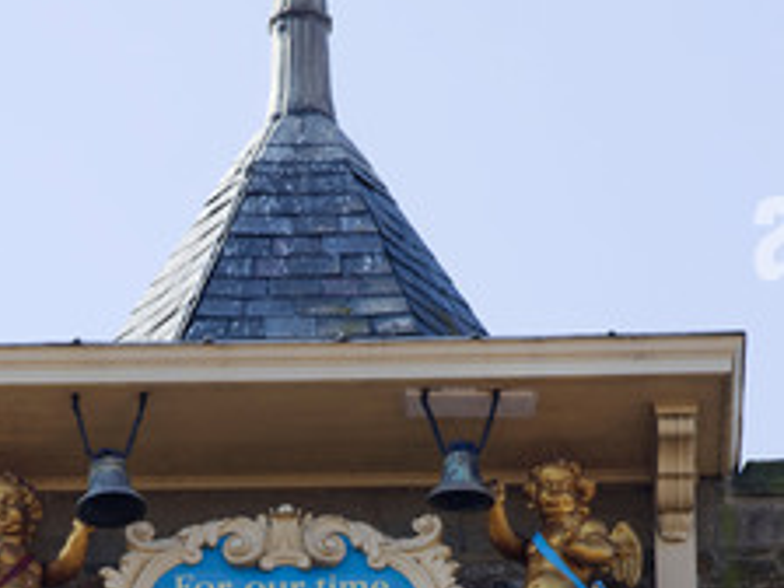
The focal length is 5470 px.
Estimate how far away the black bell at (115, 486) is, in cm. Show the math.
Endpoints: (111, 452), (111, 530)
Real span: about 29.7 cm
Span in pixels = 530 - 452 = 78 px
Distance = focal length * real span / span in pixels = 5470 * 29.7 / 78 = 2082.8 cm
